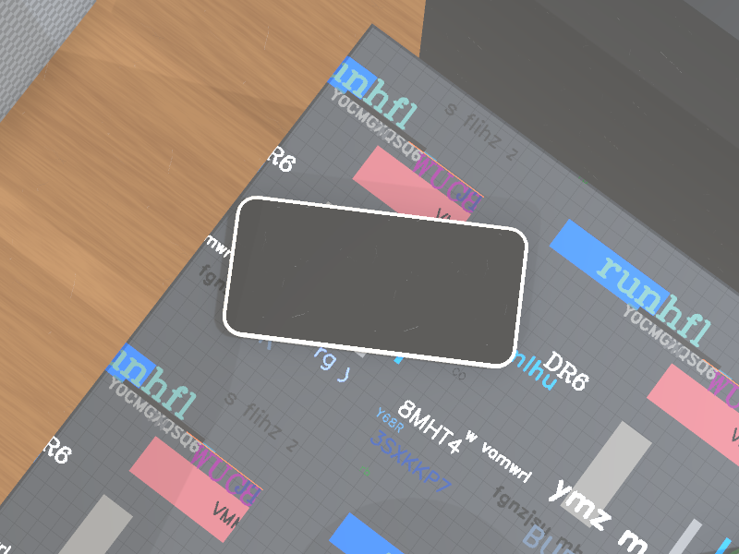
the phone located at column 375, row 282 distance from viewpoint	0.9 m
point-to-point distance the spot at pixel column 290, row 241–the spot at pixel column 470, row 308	0.1 m
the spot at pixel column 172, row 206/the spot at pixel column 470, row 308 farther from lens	the spot at pixel column 172, row 206
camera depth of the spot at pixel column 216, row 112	1.7 m
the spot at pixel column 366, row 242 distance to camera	0.9 m
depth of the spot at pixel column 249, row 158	1.7 m
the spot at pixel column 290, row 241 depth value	0.9 m
